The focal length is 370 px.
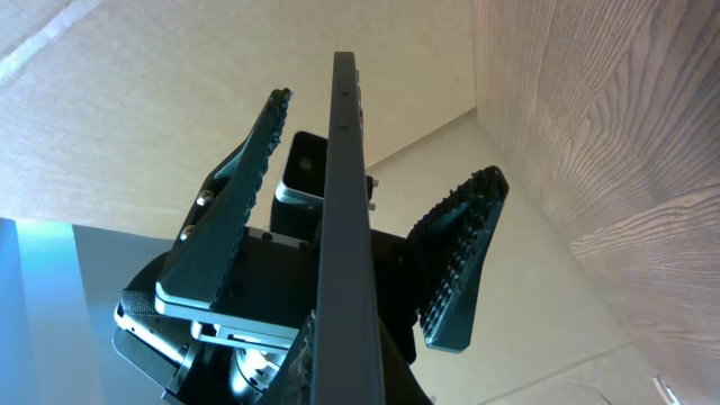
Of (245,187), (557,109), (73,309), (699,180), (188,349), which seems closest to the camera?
(245,187)

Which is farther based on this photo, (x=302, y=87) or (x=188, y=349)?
(x=302, y=87)

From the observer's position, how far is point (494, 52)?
581 millimetres

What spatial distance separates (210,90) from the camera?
49.2cm

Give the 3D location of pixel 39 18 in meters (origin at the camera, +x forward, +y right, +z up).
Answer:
(0.336, -0.294, 0.169)

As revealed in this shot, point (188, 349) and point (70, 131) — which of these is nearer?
point (188, 349)

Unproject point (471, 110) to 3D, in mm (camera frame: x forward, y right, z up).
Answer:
(921, 291, 228)

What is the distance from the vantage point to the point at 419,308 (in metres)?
0.181

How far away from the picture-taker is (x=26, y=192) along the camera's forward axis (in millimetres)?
524

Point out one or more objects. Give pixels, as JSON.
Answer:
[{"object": "phone", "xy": [341, 203]}]

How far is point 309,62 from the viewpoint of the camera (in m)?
0.521

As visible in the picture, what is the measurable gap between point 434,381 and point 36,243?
2.982m

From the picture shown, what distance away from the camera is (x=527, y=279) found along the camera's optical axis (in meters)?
0.846

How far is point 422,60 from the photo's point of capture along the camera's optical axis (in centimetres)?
63.0

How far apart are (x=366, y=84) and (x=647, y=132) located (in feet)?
1.341

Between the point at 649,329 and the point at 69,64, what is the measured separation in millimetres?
911

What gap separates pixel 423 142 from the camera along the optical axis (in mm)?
967

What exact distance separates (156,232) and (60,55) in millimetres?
473
